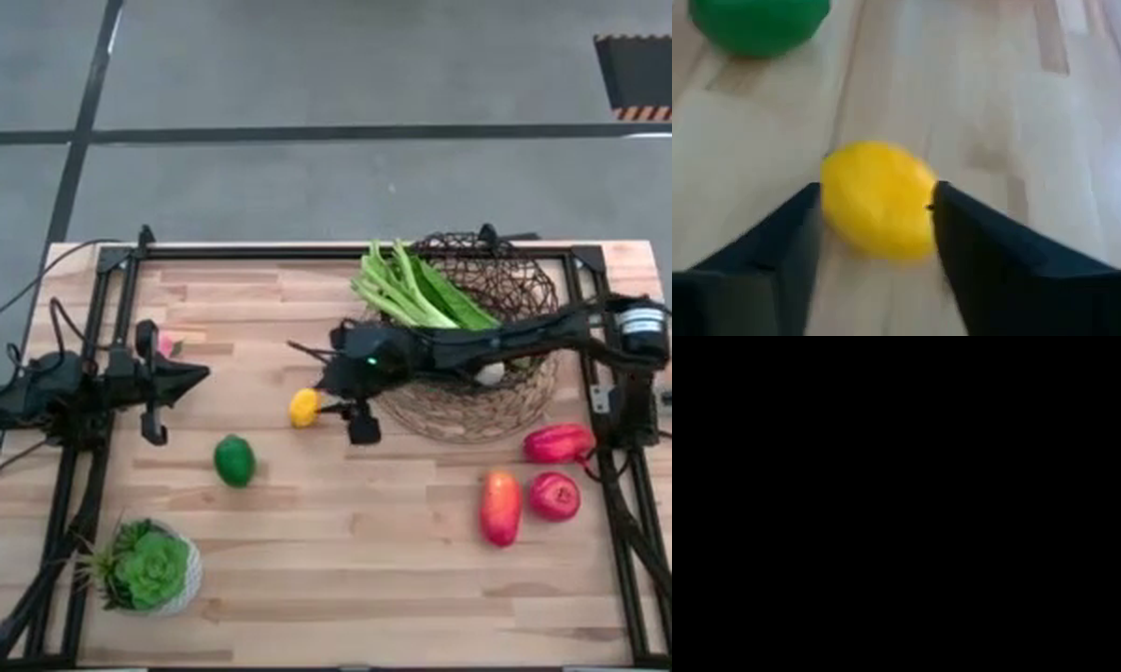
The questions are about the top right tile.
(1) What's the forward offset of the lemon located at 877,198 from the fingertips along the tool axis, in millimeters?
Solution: I'd say 44 millimeters.
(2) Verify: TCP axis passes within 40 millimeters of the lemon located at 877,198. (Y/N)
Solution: Y.
